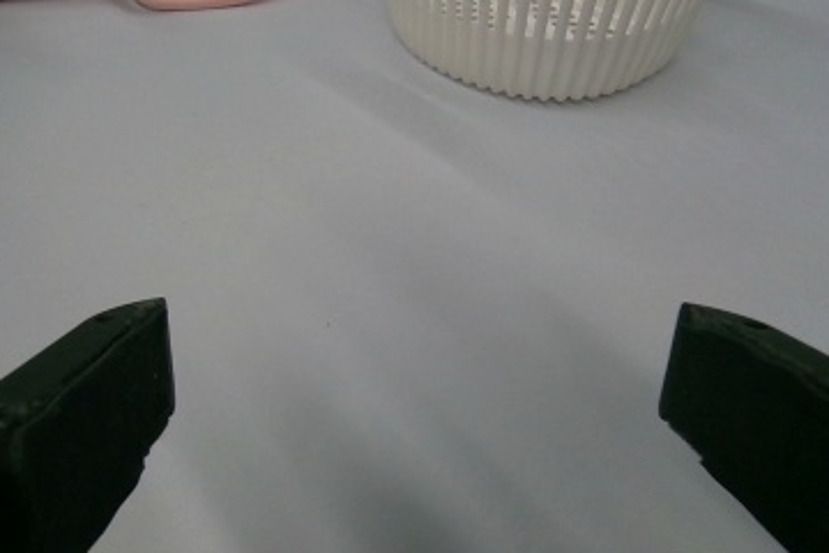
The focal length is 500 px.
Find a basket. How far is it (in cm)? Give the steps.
Position in the image: (530, 49)
Edges: (413, 50), (673, 50)
Apparent size = 673 - 413 = 260 px
Actual size ~ 11.5 cm
Distance from the camera = focal length * actual size / apparent size = 500 * 11.5 / 260 = 22.1 cm
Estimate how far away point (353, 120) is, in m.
0.232
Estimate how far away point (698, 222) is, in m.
0.178
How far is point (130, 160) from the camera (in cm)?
23.2
